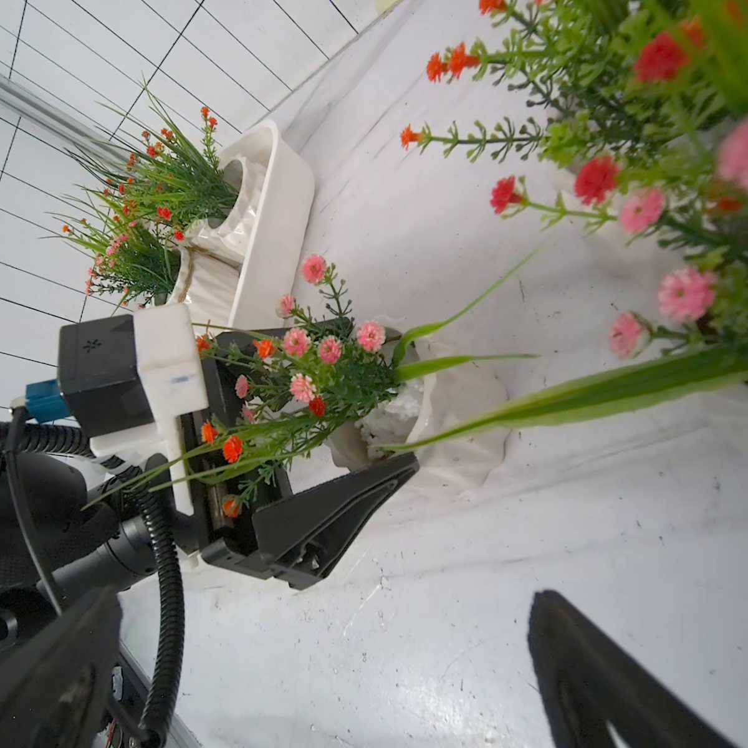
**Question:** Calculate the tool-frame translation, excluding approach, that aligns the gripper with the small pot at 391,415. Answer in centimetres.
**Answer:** right: 3.4 cm; down: 2.7 cm

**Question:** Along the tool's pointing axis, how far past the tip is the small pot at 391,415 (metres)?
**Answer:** 0.123 m

